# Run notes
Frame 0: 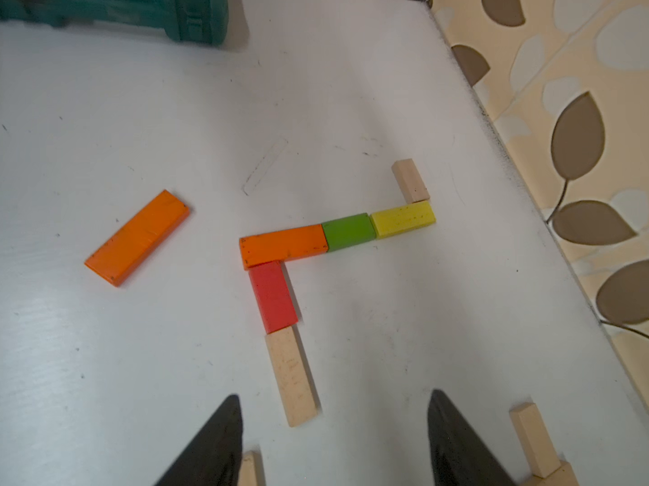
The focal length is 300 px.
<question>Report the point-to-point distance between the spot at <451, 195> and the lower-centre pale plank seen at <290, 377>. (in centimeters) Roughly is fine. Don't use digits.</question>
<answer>Thirty-three centimetres.</answer>
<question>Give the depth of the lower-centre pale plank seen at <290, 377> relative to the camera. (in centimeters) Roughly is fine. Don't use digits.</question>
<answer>Twenty-seven centimetres.</answer>
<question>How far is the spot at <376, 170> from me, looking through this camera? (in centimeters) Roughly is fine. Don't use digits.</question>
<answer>Forty-one centimetres.</answer>
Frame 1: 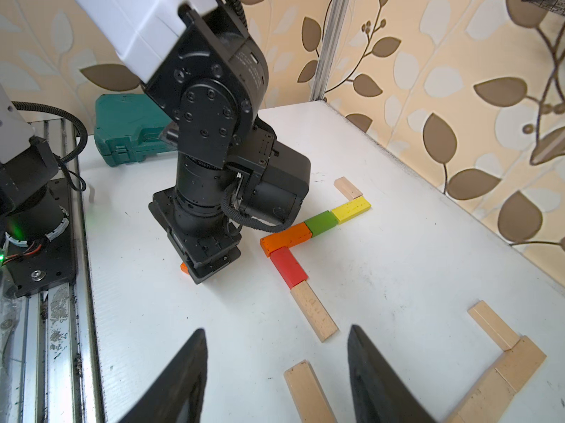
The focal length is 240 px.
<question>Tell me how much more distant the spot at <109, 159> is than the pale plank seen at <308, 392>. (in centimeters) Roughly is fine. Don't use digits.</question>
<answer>Seventeen centimetres.</answer>
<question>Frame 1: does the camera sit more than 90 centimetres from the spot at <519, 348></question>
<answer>No.</answer>
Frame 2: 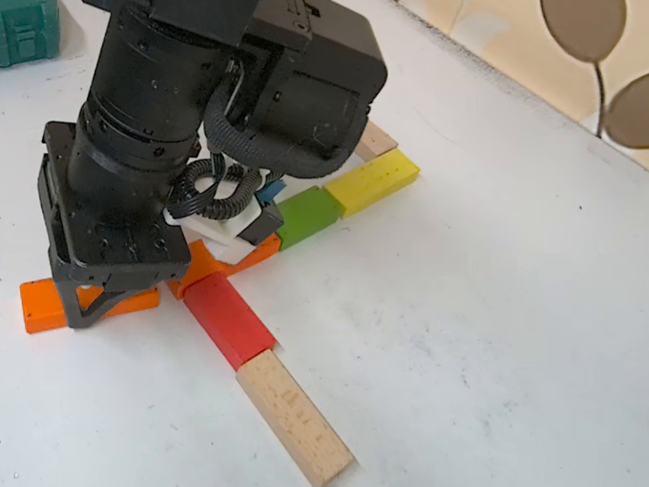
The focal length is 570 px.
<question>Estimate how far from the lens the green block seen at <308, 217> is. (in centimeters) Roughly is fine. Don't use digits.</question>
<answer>Forty-six centimetres.</answer>
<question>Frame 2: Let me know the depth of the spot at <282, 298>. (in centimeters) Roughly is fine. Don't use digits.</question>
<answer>Forty-two centimetres.</answer>
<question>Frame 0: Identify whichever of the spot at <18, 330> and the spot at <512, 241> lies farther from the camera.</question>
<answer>The spot at <512, 241>.</answer>
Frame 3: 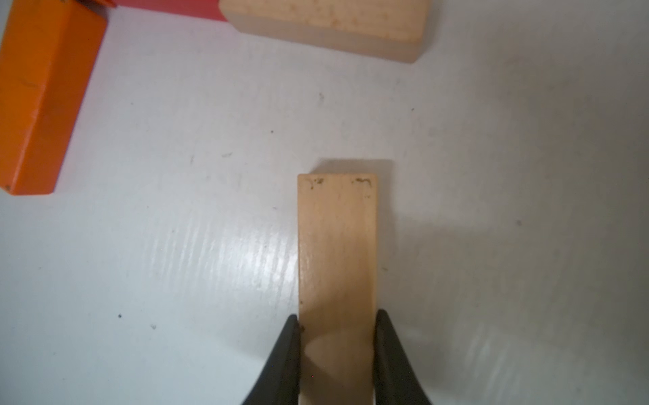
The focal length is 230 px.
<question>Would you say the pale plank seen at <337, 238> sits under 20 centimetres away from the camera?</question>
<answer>Yes.</answer>
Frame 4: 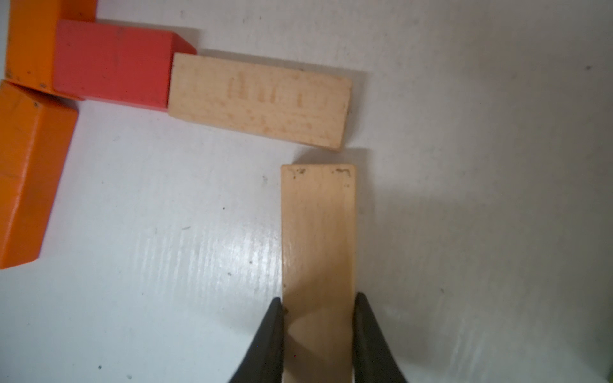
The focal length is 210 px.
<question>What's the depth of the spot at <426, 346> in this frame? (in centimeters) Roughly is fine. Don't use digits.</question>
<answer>Ten centimetres.</answer>
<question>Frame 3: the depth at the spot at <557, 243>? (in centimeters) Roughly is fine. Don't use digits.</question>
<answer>Nine centimetres.</answer>
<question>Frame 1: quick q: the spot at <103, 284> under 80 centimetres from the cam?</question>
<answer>Yes.</answer>
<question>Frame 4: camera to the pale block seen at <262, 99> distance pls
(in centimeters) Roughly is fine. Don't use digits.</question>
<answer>Eight centimetres.</answer>
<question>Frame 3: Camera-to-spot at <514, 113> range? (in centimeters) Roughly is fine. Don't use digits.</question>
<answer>Nine centimetres.</answer>
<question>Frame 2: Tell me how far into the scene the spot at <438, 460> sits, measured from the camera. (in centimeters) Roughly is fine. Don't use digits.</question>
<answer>Thirty-eight centimetres.</answer>
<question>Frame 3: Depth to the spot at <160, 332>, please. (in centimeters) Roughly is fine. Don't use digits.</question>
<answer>Eleven centimetres.</answer>
